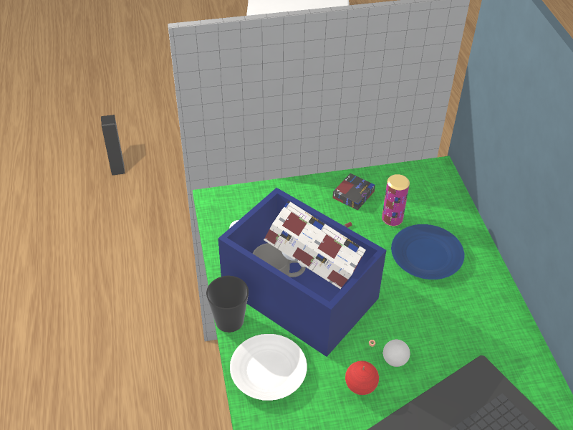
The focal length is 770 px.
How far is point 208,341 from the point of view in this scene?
267.7 centimetres

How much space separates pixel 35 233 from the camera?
301.0 cm

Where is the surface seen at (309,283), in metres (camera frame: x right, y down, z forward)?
(0.054, 0.158, 1.778)

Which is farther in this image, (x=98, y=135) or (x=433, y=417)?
(x=98, y=135)

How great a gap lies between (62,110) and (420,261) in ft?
7.393

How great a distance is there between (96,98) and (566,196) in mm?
2589

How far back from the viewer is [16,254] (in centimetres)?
293.9

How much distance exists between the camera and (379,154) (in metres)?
2.187

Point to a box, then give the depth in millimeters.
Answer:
(314, 244), 1586 millimeters

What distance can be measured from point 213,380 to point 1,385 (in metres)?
0.702

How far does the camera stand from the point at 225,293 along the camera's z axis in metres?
1.691

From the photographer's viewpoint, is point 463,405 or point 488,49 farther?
point 488,49

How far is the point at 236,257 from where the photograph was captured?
1644mm

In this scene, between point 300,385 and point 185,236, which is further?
point 185,236

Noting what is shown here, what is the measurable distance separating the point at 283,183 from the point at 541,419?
0.856 metres

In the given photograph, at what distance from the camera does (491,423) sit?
60.25 inches

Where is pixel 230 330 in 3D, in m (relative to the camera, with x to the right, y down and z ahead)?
(-0.122, 0.253, 1.680)

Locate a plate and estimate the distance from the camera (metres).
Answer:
[268, 367], 1.621 metres

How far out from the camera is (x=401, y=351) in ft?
5.231
